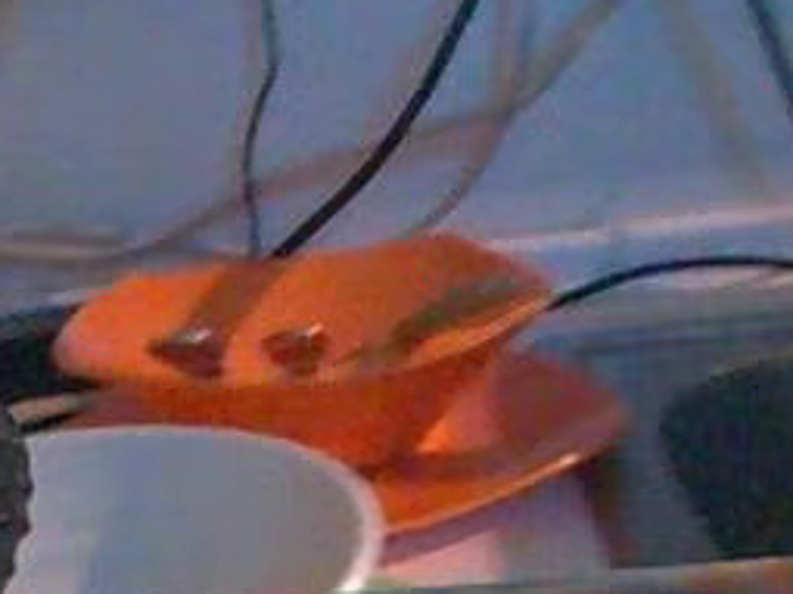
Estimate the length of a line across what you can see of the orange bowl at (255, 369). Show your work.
Physical size ≈ 13.0 cm
Edges: (114, 387), (508, 337)
Size in the image = √((508 − 114)² + (387 − 337)²) = 397 px
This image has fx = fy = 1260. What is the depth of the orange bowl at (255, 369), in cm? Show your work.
Depth = focal length × physical size ÷ size in the image = 1260 × 13.0 ÷ 397 = 41.3 cm
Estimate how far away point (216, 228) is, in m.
0.616
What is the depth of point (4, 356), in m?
0.590
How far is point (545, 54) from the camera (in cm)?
58.7
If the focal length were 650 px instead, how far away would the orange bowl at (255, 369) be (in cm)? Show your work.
Depth = focal length × physical size ÷ size in the image = 650 × 13.0 ÷ 397 = 21.3 cm
